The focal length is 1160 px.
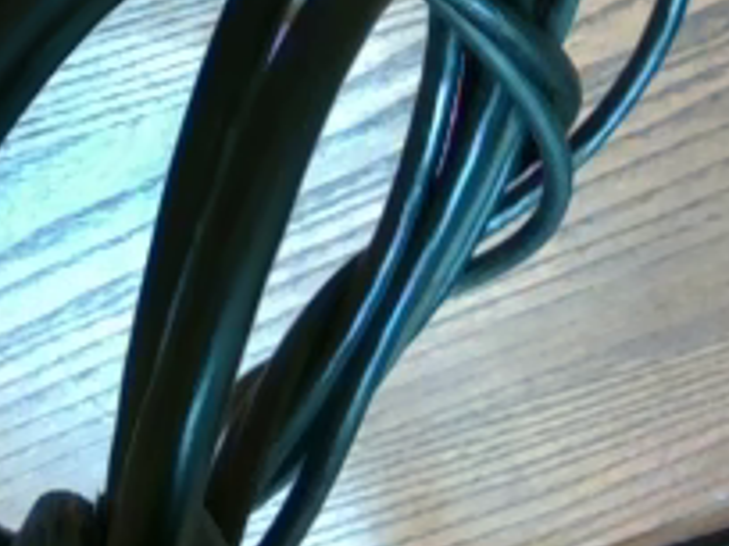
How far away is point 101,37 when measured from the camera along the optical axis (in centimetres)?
22.1

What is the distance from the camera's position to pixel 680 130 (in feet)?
0.934

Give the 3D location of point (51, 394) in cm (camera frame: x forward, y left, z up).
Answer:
(27.3, 7.5, -2.9)

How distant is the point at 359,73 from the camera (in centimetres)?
24.5

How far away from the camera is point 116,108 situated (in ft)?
0.759

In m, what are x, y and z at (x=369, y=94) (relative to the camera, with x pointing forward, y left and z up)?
(0.250, -0.001, 0.038)

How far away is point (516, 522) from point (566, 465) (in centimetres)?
2.4

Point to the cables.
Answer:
(209, 144)

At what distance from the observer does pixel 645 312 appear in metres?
0.320

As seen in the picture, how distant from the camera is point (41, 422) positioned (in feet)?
0.913

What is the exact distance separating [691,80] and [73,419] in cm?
16.4

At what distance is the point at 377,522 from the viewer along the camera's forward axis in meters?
0.341

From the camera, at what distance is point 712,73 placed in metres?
0.277
